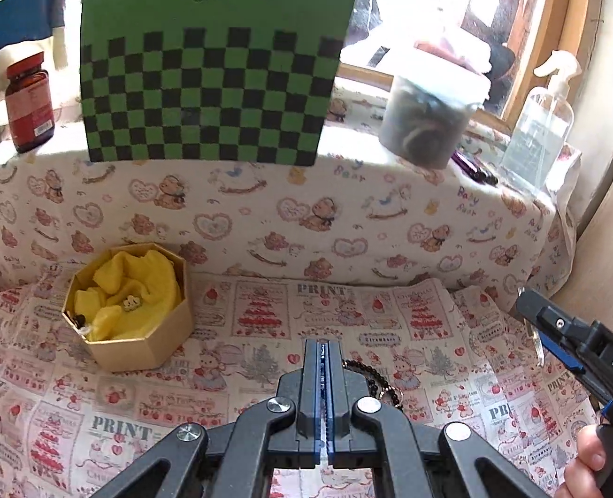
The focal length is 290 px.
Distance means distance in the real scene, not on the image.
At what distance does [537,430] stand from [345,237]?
30.7 cm

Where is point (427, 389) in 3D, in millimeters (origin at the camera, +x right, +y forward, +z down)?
(114, 230, 131)

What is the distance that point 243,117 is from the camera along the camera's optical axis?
0.552 feet

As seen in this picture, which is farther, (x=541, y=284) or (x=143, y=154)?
(x=541, y=284)

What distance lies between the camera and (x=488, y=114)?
0.350m

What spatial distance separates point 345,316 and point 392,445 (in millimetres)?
227

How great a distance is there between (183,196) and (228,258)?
8.3cm

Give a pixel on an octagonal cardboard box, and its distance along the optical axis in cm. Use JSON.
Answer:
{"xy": [141, 345], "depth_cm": 17.7}

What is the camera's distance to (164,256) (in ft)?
0.821

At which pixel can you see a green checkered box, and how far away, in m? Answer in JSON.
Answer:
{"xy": [211, 72], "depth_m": 0.144}

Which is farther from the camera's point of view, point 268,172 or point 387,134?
point 387,134

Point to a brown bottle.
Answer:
(31, 105)

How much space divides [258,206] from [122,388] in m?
0.194

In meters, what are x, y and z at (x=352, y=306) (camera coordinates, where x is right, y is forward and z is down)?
(0.049, 0.298, 0.060)

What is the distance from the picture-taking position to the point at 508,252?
0.317 metres

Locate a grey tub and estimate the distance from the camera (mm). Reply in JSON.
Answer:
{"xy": [427, 115], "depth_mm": 221}

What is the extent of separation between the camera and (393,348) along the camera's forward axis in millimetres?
259

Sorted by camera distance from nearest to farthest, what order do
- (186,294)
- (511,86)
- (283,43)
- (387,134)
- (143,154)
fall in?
(283,43), (143,154), (186,294), (387,134), (511,86)

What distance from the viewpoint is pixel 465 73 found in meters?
0.193

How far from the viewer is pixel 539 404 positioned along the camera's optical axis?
9.03 inches

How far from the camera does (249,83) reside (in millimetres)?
152

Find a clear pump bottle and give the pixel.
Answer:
[540, 124]

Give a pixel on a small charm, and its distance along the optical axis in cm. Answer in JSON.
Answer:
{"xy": [132, 303], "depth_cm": 23.1}
